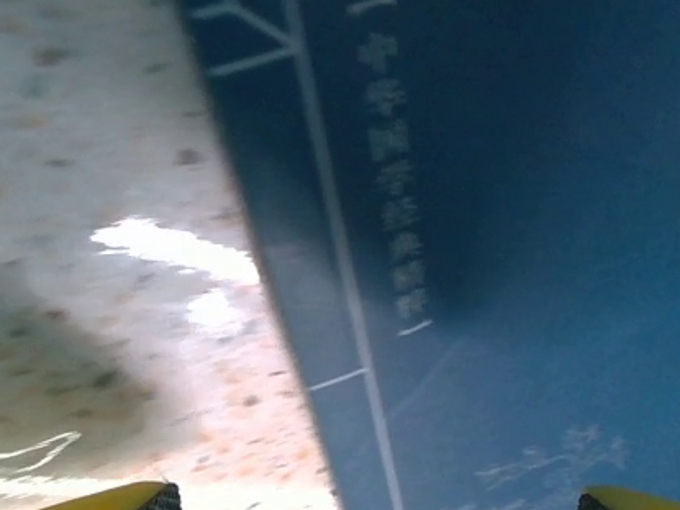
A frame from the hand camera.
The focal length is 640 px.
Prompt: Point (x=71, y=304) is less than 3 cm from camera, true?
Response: no

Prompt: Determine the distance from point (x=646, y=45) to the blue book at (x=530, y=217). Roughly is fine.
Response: 3 cm

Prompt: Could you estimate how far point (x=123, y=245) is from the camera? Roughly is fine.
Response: 8 cm

